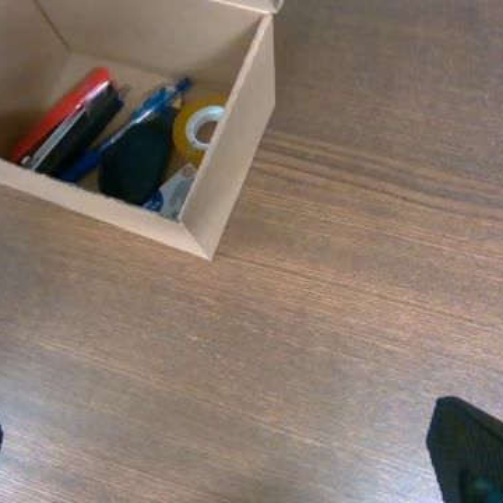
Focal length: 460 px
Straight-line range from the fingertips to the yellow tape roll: 282 mm.
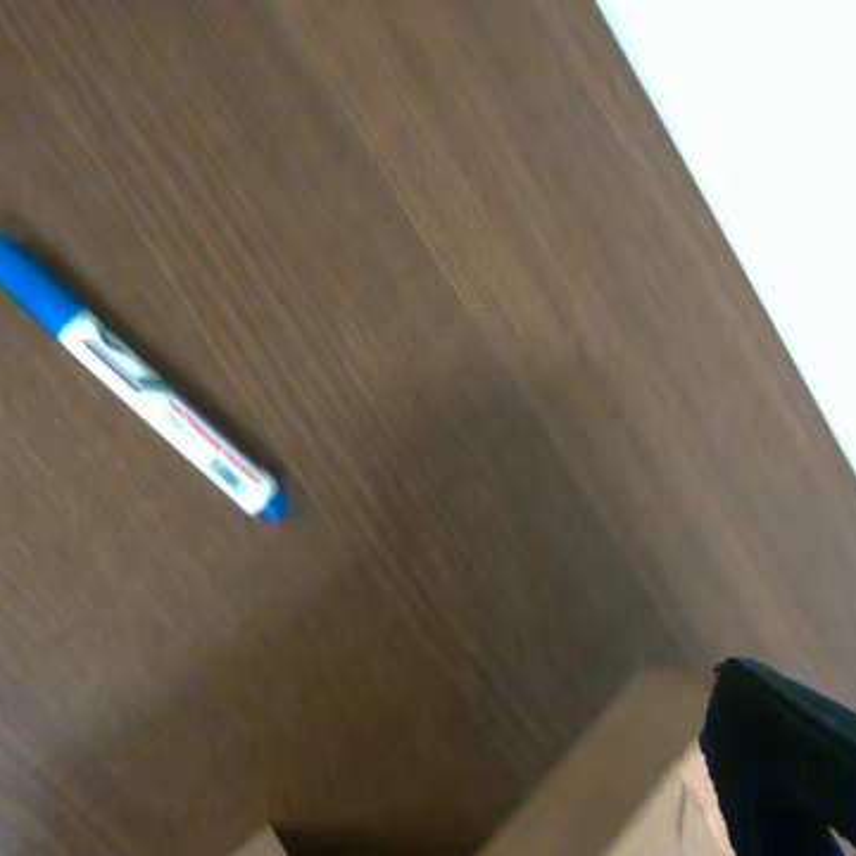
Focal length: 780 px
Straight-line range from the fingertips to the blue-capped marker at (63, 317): 210 mm.
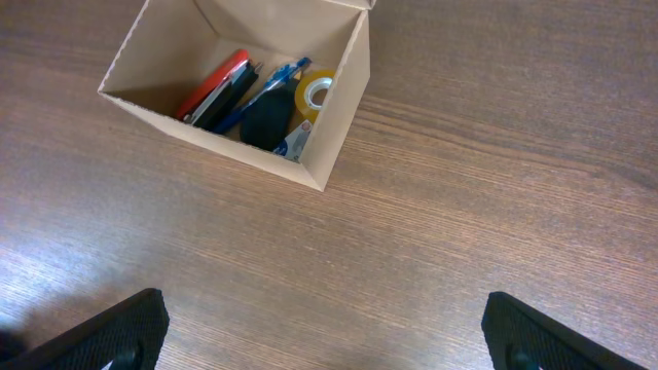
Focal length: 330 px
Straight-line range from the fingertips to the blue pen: 305 mm.
